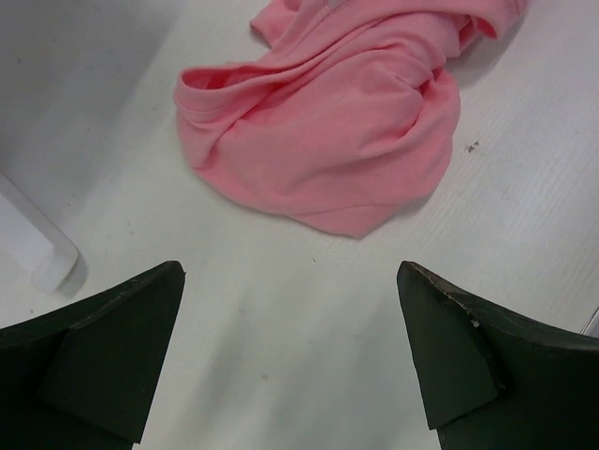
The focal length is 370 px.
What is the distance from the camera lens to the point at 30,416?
6.8cm

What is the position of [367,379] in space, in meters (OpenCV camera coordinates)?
(0.044, 0.100, 0.238)

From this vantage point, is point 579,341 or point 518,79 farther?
point 518,79

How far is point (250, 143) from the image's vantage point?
0.22 m

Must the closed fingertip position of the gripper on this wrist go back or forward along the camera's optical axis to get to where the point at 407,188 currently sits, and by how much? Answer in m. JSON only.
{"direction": "forward", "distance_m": 0.062}

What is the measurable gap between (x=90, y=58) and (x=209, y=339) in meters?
0.24

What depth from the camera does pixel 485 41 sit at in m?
0.24

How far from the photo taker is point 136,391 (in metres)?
0.11

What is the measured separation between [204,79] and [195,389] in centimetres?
20.8

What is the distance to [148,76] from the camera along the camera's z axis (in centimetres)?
28.0

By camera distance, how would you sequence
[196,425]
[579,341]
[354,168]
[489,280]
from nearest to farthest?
[579,341], [354,168], [489,280], [196,425]

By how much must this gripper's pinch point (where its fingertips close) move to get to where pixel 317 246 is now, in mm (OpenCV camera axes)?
(17, -4, 100)

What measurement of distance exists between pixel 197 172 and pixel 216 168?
0.02m

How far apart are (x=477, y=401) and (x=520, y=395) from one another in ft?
0.06

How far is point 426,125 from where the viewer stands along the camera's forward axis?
0.663ft

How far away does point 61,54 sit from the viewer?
0.962ft

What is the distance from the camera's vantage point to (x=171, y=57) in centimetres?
27.8

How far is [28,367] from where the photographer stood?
67 millimetres

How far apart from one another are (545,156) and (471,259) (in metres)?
0.08

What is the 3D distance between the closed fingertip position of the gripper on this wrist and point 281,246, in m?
0.10

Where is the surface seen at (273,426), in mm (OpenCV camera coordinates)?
(-18, 135, 245)

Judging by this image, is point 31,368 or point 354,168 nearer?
point 31,368

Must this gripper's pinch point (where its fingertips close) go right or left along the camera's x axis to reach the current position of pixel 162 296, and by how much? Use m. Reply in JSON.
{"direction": "left", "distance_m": 0.044}

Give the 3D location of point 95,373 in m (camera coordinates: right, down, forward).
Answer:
(-0.050, 0.036, 0.088)

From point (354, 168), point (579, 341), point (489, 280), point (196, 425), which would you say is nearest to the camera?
point (579, 341)

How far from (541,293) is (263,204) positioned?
186mm

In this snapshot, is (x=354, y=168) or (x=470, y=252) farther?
(x=470, y=252)
